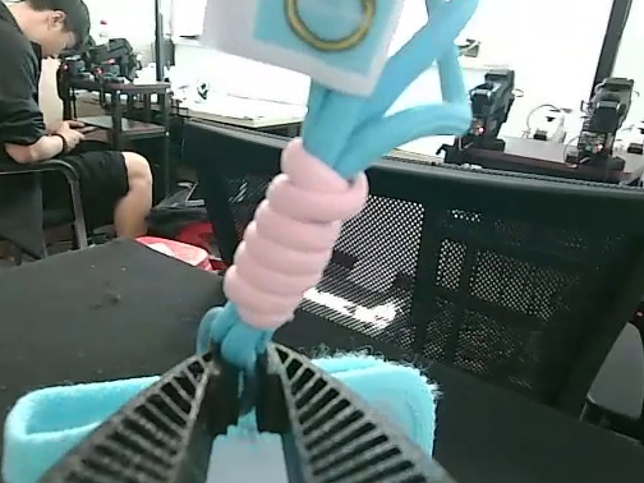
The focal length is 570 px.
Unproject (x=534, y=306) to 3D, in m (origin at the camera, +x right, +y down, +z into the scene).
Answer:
(0.191, 0.058, 0.526)

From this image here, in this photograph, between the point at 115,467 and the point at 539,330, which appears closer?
the point at 115,467

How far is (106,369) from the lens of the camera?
479 mm

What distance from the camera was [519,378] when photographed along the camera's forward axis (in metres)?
0.56

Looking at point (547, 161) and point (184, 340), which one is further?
point (547, 161)

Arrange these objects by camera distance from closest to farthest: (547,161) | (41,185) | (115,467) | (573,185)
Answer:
1. (115,467)
2. (573,185)
3. (547,161)
4. (41,185)

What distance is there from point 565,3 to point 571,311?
1783 millimetres

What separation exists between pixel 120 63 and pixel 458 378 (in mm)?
2034

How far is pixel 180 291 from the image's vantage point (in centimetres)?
61.8

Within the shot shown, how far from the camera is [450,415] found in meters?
0.45

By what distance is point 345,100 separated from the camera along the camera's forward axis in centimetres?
10.3

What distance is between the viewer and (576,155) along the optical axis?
1165mm

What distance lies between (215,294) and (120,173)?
4.373 ft

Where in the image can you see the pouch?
(73,428)

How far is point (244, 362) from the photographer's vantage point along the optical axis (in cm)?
12.8

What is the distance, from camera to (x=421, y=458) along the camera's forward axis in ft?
0.30

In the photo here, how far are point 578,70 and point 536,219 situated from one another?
1729 millimetres

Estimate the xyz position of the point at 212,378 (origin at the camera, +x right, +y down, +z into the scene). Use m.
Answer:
(-0.023, 0.029, 0.119)
